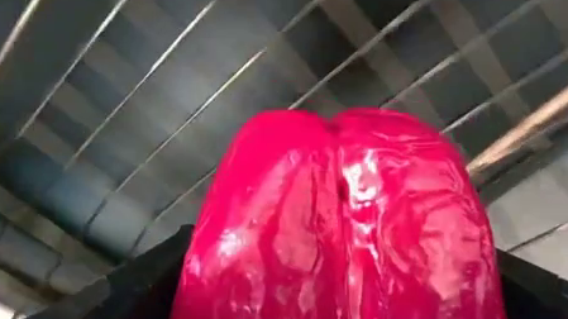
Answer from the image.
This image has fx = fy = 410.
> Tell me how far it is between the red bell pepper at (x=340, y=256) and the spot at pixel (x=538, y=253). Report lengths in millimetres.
Around 185 millimetres.
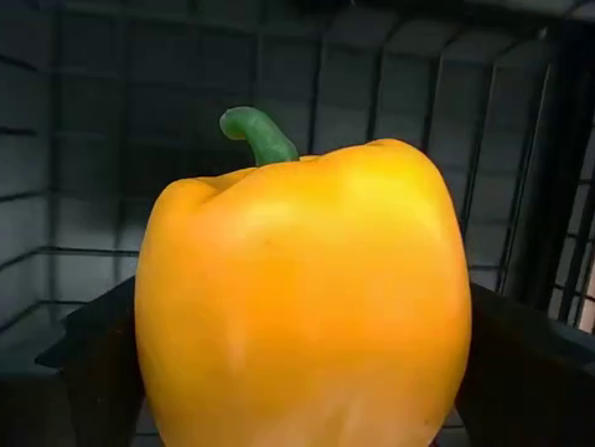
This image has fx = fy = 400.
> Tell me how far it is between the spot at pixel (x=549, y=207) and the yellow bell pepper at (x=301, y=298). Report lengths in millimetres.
Around 221 millimetres.
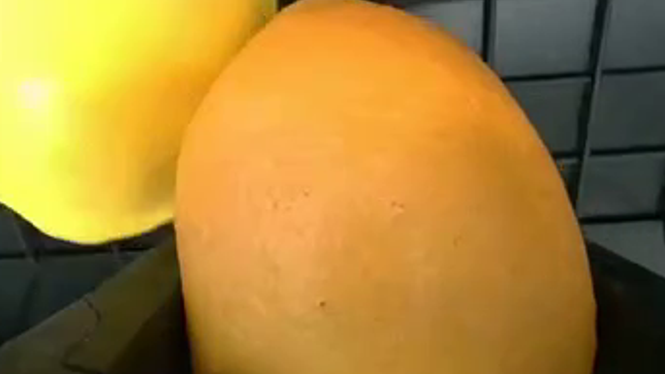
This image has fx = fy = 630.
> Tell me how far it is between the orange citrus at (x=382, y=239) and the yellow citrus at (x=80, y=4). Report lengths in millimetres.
Around 54 millimetres.
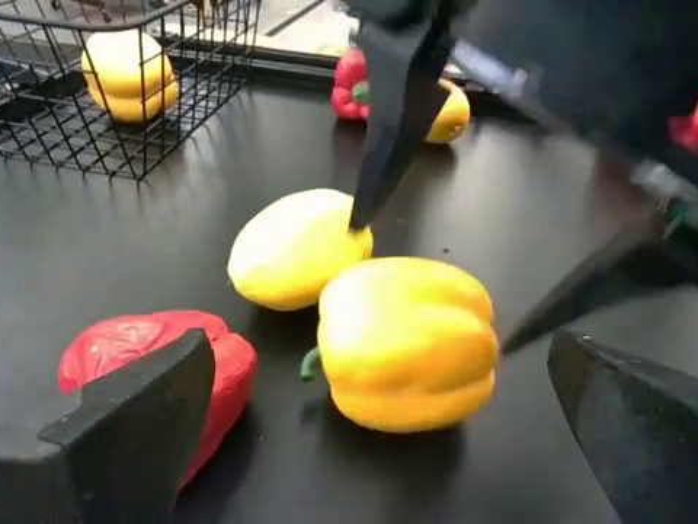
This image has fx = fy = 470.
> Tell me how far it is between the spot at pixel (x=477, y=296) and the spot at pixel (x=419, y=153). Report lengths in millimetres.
Around 251 millimetres.
